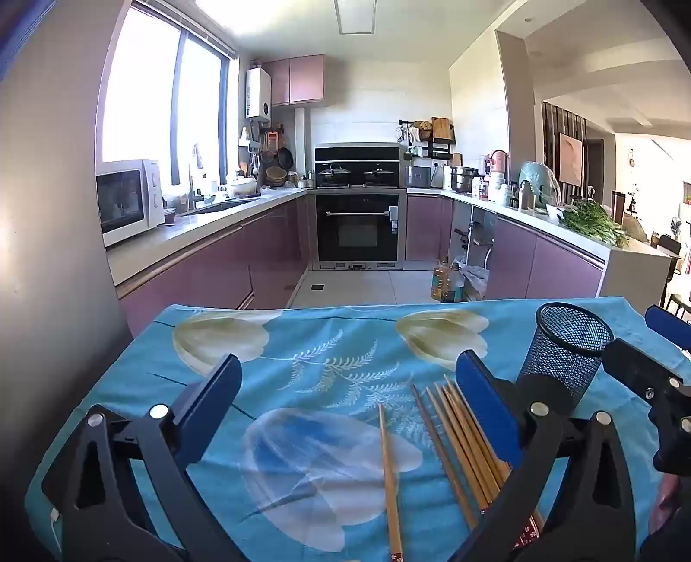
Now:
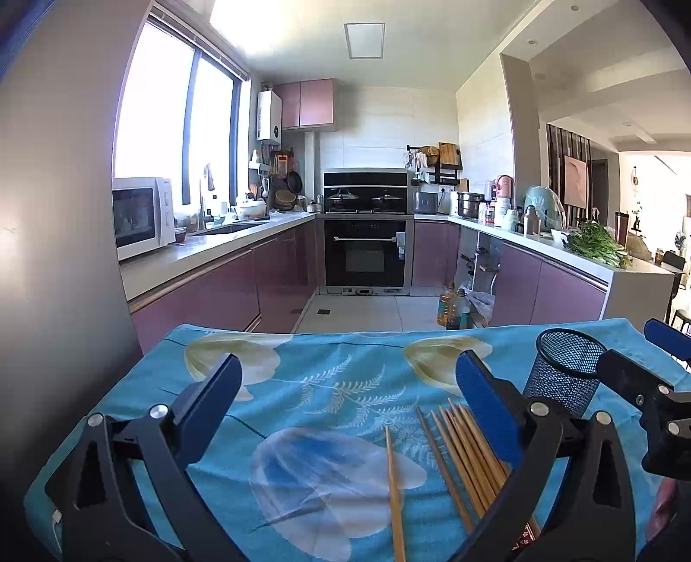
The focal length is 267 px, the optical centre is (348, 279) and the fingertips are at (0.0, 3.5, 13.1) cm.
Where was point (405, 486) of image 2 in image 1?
[400, 469]
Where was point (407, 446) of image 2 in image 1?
[402, 425]
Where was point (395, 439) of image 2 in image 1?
[389, 419]
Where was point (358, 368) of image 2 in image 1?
[349, 343]
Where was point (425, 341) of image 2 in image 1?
[418, 314]
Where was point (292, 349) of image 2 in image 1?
[282, 325]
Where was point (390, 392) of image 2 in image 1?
[383, 368]
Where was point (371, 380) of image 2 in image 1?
[363, 356]
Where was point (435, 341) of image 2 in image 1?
[429, 314]
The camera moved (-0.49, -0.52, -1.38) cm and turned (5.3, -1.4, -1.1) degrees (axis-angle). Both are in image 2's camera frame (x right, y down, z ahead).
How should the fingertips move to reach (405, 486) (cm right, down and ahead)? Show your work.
Same point in image 1: (400, 469)
Lens distortion: too large to triangulate
Depth by eye ~ 16.5 cm
Right of the camera ~ 4.7 cm
Down from the camera ~ 17.0 cm
Offset = (right, down, depth) - fingertips = (4.7, 17.0, 16.5) - (0.0, 3.5, 13.1) = (4.7, 13.5, 3.4) cm
If I closed now, would that point be between the fingertips? no
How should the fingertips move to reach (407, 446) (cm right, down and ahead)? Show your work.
Same point in image 1: (402, 425)
Lens distortion: too large to triangulate
Depth by eye ~ 20.9 cm
Right of the camera ~ 5.6 cm
Down from the camera ~ 15.6 cm
Offset = (right, down, depth) - fingertips = (5.6, 15.6, 20.9) - (0.0, 3.5, 13.1) = (5.6, 12.1, 7.8) cm
If I closed now, would that point be between the fingertips? no
